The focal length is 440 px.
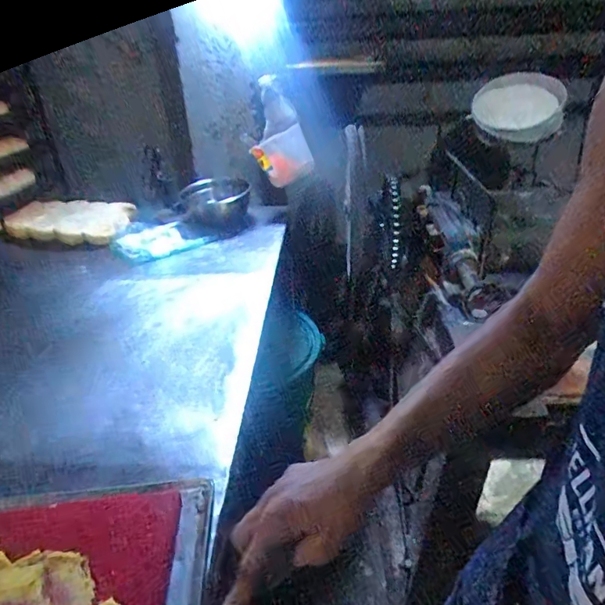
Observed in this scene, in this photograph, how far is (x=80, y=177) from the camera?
1.33 meters

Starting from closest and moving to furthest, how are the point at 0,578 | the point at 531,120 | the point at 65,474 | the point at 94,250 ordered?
the point at 0,578
the point at 65,474
the point at 531,120
the point at 94,250

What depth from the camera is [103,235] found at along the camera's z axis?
48.29 inches

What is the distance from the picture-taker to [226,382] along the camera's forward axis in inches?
28.24

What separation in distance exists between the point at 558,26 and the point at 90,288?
4.063 feet

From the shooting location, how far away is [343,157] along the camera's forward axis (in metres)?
1.34

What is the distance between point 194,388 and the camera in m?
0.71

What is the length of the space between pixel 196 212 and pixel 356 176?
498mm

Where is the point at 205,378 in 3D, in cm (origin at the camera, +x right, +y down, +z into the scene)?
(-16.1, 12.6, 72.8)

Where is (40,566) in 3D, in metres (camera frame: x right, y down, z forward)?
(-0.252, 0.253, 0.423)

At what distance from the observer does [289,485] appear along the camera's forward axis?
0.38 meters

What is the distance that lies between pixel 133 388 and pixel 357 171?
2.578 ft

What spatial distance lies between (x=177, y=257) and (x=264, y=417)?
0.48 m

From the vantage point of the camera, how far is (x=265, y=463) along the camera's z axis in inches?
48.16

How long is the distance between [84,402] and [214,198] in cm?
83.1

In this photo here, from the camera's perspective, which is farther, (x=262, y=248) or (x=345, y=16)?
(x=262, y=248)

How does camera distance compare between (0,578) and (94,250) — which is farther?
(94,250)

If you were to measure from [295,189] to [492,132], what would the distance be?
1.851ft

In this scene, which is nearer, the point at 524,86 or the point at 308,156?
the point at 524,86

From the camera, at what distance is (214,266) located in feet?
3.61

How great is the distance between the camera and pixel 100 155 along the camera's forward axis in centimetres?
121.1

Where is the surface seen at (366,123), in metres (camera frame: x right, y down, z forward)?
(0.163, -0.457, 1.128)

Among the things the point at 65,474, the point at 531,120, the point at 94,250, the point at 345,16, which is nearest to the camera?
the point at 65,474
